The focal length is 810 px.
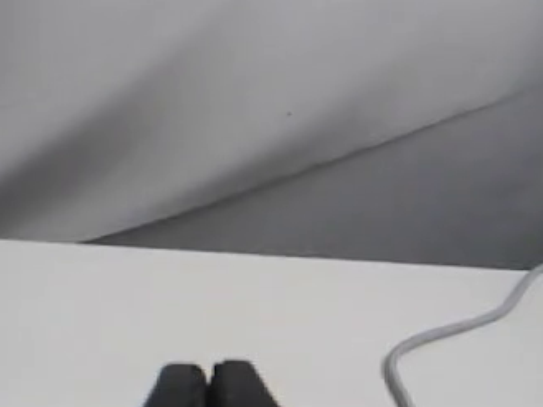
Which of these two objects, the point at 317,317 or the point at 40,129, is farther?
the point at 40,129

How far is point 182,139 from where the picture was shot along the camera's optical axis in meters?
0.888

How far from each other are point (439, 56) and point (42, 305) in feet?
1.708

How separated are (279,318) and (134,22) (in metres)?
0.384

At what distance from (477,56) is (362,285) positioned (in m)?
0.353

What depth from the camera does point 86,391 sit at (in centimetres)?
48.9

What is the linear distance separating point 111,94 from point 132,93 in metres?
0.023

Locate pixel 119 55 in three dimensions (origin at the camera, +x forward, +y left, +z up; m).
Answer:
(0.840, 0.158, 0.154)

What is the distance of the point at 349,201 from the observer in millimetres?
950

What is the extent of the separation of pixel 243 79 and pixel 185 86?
62mm

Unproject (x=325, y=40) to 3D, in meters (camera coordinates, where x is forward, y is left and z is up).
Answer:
(0.871, -0.056, 0.171)

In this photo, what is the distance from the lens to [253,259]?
2.276 feet

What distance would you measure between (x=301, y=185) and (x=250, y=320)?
359 mm

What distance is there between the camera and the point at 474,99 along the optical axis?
3.016 feet

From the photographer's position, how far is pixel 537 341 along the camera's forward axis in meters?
0.610

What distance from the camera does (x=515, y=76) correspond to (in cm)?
91.4

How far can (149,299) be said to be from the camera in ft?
1.992

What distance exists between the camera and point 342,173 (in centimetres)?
93.5

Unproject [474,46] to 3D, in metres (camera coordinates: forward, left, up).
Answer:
(0.895, -0.213, 0.165)

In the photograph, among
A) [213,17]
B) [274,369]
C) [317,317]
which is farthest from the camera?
[213,17]

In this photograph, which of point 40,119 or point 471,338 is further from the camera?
point 40,119

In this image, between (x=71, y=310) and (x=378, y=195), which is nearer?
(x=71, y=310)

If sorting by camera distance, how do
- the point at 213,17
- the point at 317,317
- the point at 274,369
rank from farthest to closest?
the point at 213,17 → the point at 317,317 → the point at 274,369
